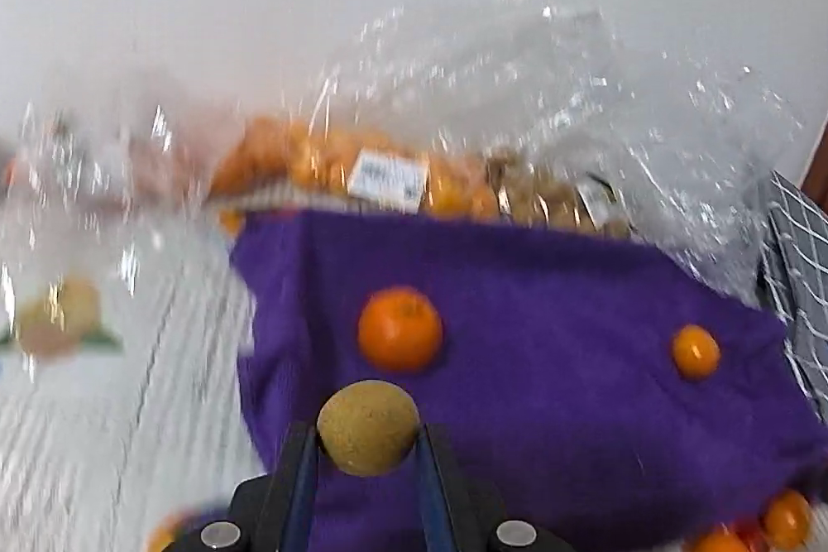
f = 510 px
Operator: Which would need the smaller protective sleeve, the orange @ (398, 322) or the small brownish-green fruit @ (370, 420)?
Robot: The small brownish-green fruit
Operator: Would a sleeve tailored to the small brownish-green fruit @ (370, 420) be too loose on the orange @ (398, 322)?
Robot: No
